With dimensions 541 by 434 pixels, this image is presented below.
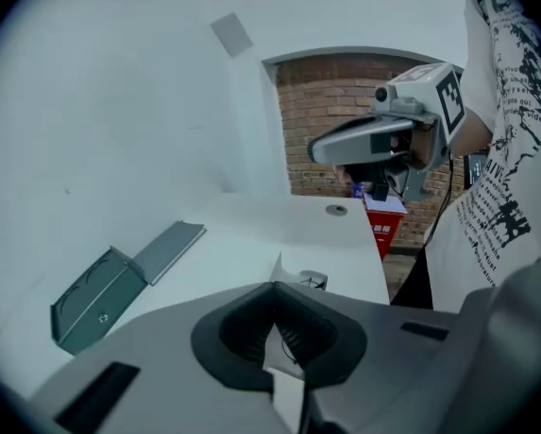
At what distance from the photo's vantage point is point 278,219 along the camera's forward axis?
46.6cm

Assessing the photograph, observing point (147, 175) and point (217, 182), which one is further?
point (217, 182)

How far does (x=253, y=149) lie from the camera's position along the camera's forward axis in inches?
34.77

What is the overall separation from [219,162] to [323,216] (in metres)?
0.579

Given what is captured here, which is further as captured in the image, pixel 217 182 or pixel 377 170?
pixel 217 182

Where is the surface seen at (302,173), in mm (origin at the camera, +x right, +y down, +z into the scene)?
(260, -353, 1107)

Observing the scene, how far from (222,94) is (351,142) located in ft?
2.790

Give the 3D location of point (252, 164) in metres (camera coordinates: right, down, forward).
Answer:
(-0.125, -0.360, 0.946)

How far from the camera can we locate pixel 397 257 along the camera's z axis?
1096mm

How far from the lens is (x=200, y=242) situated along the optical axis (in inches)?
16.09

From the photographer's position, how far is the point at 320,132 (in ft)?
2.886

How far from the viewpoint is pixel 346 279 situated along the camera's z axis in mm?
253

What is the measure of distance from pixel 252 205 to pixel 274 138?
0.575 meters

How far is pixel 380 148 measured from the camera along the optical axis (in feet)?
0.361

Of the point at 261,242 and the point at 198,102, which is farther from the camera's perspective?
the point at 198,102

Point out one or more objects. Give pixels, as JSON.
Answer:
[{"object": "glasses", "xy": [312, 279]}]

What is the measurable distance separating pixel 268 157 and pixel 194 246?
719 millimetres

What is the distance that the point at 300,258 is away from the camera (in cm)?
32.1
